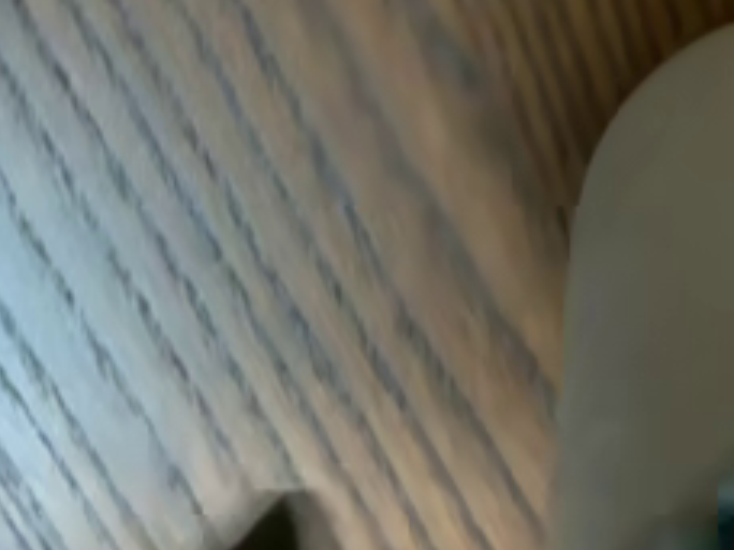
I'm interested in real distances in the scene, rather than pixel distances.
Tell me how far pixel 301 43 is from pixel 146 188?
28mm

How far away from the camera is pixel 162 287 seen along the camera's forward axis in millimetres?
147

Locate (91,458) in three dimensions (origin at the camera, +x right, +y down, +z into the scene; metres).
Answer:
(-0.038, 0.025, 0.157)

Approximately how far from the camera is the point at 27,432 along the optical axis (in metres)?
0.156

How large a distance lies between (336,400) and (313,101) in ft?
0.141

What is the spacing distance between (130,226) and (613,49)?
0.222ft

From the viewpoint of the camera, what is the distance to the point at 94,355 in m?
0.151

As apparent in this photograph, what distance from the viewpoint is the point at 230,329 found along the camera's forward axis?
14.8 centimetres

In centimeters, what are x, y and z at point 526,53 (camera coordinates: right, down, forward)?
(2.1, -2.9, 13.2)

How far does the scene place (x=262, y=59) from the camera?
135mm

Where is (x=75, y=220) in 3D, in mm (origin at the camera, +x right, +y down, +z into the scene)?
(-38, -8, 144)

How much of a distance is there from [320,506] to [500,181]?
0.181ft

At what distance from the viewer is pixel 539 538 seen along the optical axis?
6.24 inches

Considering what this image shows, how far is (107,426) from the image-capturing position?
155 mm

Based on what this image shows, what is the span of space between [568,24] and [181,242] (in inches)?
2.31

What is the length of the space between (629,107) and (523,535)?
0.220 feet

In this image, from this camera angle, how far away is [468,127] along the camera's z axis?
13.6 centimetres

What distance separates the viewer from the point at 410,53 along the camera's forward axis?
0.437 ft
